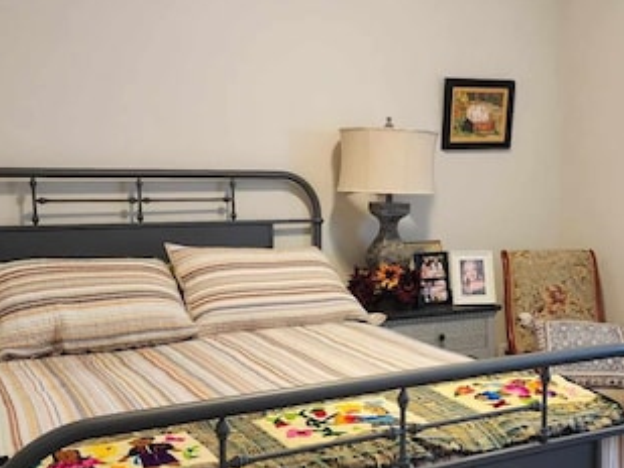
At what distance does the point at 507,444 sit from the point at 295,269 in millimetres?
1567

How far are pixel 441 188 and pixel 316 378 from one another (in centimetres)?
188

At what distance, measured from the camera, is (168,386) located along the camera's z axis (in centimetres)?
239

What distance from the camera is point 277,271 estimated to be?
3255 mm

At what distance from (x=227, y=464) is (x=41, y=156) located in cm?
207

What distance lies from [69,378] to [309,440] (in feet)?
3.31

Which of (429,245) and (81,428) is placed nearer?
(81,428)

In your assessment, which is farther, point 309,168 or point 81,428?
point 309,168

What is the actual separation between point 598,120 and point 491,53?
2.05 ft

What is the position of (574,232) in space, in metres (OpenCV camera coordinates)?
(1.37, -0.01, 4.29)

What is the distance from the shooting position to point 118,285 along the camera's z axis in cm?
298

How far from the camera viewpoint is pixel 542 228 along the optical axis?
432 centimetres

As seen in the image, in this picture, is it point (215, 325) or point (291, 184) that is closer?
point (215, 325)

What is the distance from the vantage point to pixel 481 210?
13.7 feet

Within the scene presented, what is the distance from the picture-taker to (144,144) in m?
3.44

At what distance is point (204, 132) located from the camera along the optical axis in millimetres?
3541

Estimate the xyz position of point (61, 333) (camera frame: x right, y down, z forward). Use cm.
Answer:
(-78, 32, 278)

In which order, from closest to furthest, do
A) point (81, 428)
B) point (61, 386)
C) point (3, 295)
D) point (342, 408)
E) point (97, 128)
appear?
point (81, 428) → point (342, 408) → point (61, 386) → point (3, 295) → point (97, 128)

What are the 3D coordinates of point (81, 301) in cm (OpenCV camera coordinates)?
(-74, 23, 288)

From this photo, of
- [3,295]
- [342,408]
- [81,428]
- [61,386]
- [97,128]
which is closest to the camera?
[81,428]

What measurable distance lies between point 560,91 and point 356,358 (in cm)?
233

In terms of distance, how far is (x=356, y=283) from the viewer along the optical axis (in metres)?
3.65

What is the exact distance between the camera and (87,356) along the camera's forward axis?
2803mm
